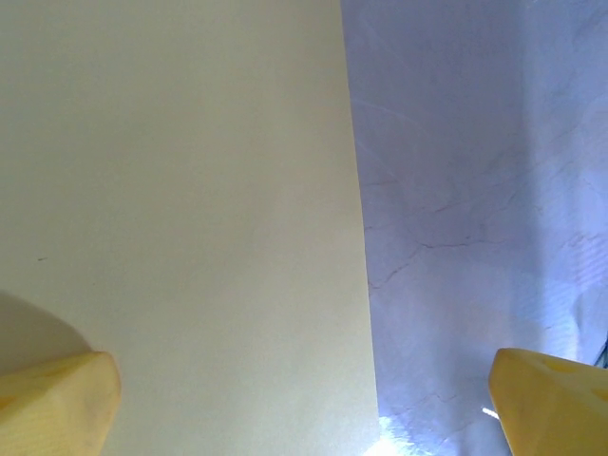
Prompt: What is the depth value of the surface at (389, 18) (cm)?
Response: Approximately 14.0 cm

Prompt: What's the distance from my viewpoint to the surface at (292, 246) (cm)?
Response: Approximately 12.5 cm

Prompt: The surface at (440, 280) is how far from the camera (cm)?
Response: Approximately 18.8 cm

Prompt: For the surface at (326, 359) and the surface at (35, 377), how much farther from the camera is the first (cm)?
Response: Approximately 6.7 cm

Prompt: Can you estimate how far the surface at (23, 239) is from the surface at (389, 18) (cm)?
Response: Approximately 13.8 cm

